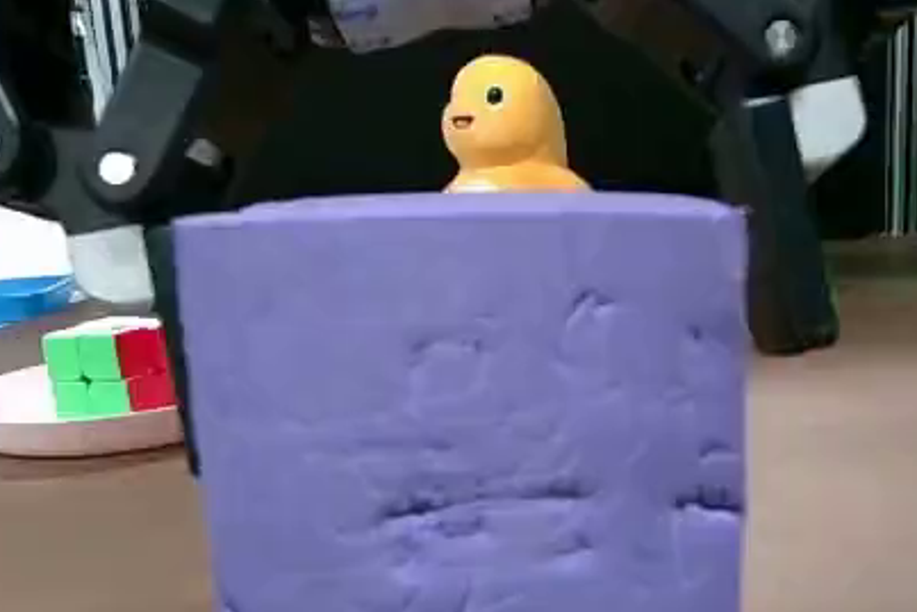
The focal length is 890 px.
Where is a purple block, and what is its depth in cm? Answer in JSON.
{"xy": [469, 401], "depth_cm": 9.5}
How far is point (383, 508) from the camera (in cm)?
9.8
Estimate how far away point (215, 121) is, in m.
0.14
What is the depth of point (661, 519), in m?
0.10
